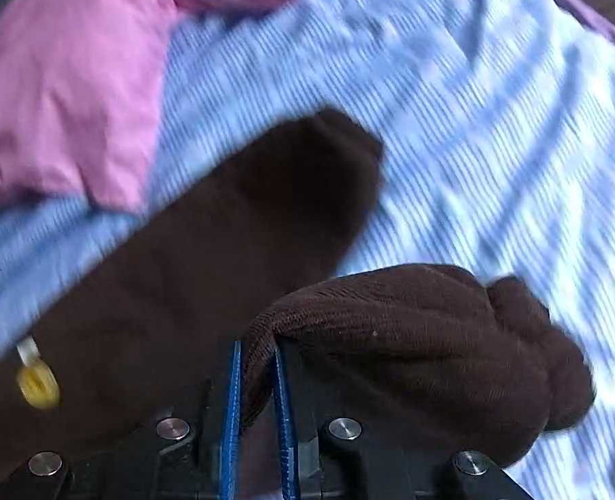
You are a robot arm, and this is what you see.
How far is the surface at (380, 221) from me, looking through this camera? A rough figure will do.
Around 33 cm
How far into the scene is the surface at (380, 39), counting from the camera? A rough figure will do.
Around 40 cm
How much farther from the viewer is the surface at (194, 24) than the surface at (581, 140)? A rough figure will do.
Around 19 cm
How far does the surface at (404, 116) lie from the point of view of this shot? A rough figure will do.
Around 36 cm
how far the surface at (414, 137) from the surface at (581, 140)
A rough figure will do.
Around 16 cm
Camera distance of the surface at (446, 166)? A rough figure will do.
Around 33 cm
distance camera the surface at (414, 137)
A rough figure will do.
Around 35 cm
